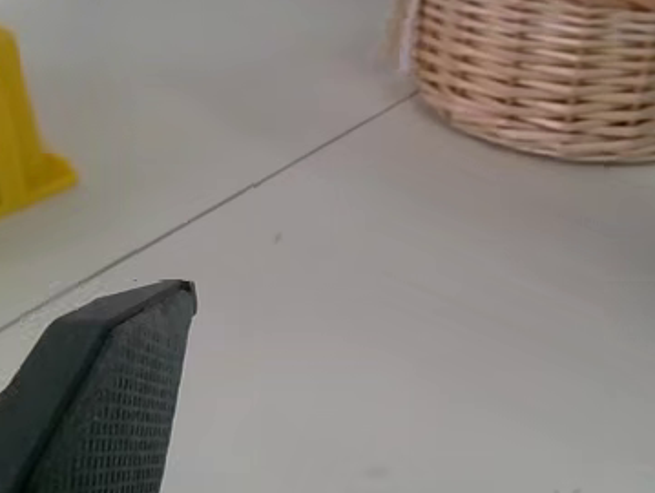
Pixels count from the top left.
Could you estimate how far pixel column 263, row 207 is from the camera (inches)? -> Approx. 14.3 in
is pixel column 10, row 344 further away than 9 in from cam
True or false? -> True
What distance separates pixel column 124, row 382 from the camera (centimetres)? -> Approx. 7.9 cm
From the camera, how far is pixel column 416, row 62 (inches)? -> Approx. 17.2 in
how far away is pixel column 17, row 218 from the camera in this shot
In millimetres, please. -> Approx. 348 mm
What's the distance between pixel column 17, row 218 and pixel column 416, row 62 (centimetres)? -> Approx. 24.0 cm
